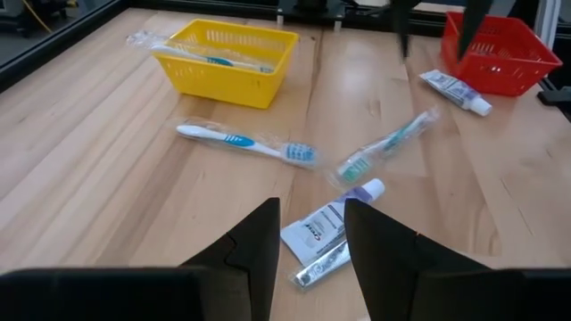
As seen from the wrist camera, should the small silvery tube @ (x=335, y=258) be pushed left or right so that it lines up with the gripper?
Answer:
left
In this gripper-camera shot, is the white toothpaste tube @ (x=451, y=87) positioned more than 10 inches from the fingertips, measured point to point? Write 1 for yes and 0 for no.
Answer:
1
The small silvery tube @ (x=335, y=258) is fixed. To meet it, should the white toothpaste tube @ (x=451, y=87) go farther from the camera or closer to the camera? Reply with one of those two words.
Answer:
closer
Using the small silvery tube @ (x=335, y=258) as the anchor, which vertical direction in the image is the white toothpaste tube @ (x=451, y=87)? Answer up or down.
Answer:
up
